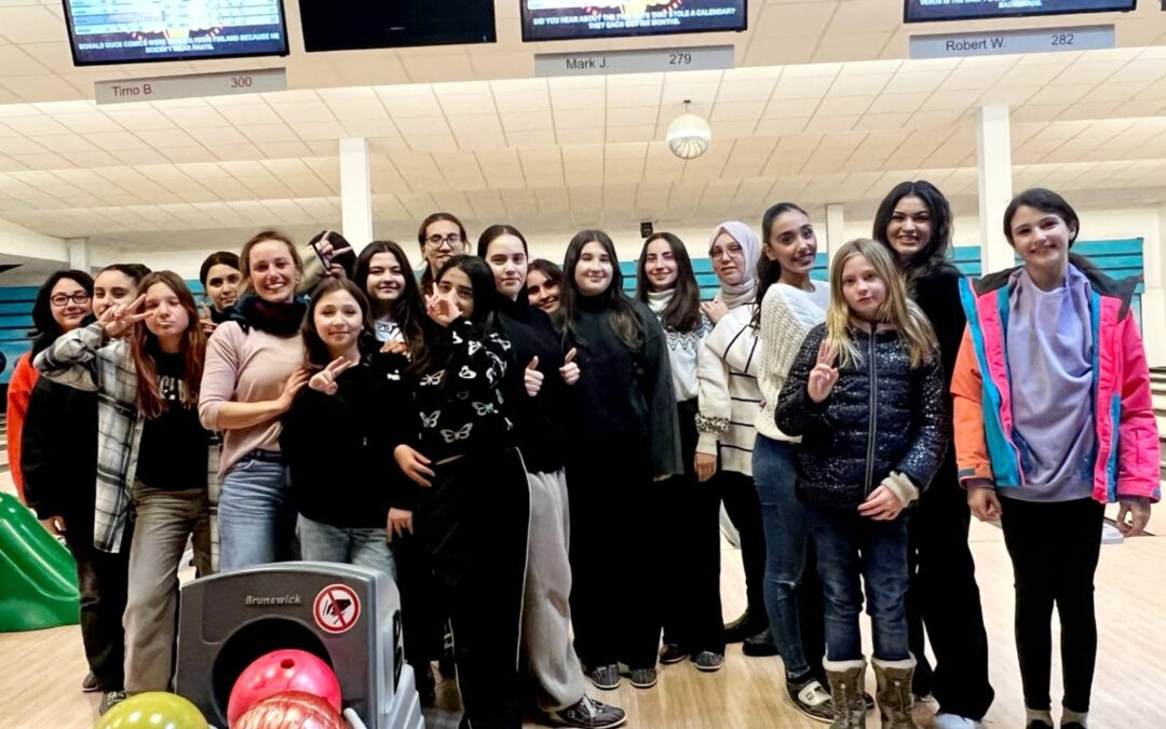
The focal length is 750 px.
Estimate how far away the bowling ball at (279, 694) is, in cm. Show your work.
Edge pixels: (230, 692), (341, 692)
True size ≈ 22.0 cm
Size in the image = 341 - 230 = 111 px
Distance = focal length * true size / size in the image = 750 * 22.0 / 111 = 148.6 cm
